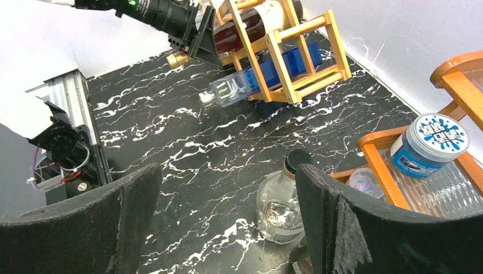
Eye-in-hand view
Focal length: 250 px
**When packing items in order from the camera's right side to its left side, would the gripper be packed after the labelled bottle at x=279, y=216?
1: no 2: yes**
2: yes

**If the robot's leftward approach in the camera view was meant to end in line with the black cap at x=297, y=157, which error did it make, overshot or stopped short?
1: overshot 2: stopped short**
1: overshot

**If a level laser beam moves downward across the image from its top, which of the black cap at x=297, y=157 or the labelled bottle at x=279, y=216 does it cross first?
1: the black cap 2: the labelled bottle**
1: the black cap

